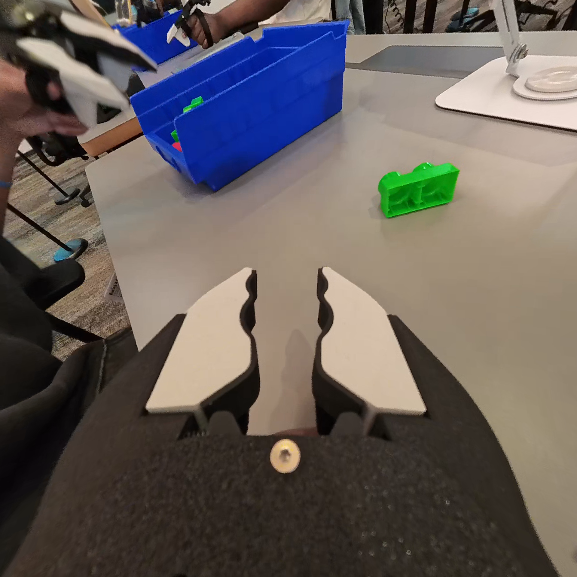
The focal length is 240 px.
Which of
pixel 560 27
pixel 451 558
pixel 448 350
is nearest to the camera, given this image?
pixel 451 558

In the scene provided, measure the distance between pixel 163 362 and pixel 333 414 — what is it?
5.4cm

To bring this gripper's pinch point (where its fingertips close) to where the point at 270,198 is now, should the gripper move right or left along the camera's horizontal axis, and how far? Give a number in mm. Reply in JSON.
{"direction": "left", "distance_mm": 23}

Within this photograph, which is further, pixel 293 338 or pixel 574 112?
pixel 574 112

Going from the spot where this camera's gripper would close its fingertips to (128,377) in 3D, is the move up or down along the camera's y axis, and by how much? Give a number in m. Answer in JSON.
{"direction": "down", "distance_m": 0.035}

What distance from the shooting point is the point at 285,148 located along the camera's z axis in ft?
1.267

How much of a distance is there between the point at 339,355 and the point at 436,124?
0.391 metres

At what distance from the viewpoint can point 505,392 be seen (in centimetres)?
14.7

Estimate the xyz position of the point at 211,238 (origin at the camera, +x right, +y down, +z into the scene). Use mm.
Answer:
(-96, -62, 302)

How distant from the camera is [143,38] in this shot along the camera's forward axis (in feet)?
3.154

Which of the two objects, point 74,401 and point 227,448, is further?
point 74,401

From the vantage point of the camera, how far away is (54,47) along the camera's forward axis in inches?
9.37

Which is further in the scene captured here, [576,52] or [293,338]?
[576,52]

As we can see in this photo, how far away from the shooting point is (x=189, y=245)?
0.304 meters

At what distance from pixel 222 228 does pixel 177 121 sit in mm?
124

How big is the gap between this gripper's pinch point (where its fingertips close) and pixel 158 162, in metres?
0.480

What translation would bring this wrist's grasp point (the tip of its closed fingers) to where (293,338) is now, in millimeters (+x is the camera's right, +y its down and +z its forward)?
(5, 51, 57)

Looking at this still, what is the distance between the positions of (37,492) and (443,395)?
0.309m

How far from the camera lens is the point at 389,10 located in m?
2.885

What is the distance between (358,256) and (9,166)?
1.538ft

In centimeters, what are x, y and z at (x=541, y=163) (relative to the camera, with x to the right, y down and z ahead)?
(25.3, -12.5, 24.2)

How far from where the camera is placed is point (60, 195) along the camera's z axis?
7.982ft

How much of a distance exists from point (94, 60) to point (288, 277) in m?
0.355

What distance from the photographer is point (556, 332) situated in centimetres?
15.8

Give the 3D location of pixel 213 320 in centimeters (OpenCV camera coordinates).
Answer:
(-2.8, 1.2, 8.9)

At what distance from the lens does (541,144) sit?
10.12 inches

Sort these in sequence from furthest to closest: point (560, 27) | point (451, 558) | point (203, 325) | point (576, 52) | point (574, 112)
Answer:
point (560, 27)
point (576, 52)
point (574, 112)
point (203, 325)
point (451, 558)
